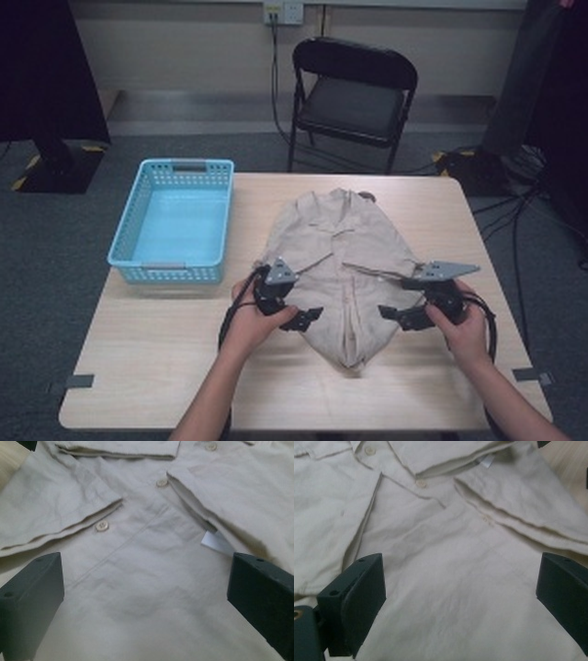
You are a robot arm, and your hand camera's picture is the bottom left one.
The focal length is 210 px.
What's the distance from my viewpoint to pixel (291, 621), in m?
0.068 m

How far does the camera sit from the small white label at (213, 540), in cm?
16.1 cm

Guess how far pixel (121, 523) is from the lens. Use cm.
17.0 cm

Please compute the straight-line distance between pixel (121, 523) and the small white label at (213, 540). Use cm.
7.1 cm

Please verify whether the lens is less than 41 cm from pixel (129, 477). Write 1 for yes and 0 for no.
1

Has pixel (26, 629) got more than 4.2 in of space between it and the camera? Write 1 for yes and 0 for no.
0

